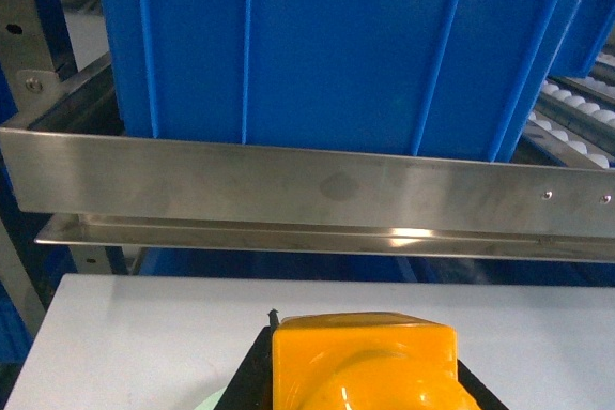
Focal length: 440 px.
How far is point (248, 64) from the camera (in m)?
0.29
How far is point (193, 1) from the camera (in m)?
0.27
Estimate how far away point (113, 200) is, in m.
0.34
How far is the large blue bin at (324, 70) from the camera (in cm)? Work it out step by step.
Real size: about 31.1 cm
Edges: (114, 70), (548, 70)
Apparent size = 548 - 114 = 434 px
Depth = focal length * real size / apparent size = 440 * 31.1 / 434 = 31.5 cm
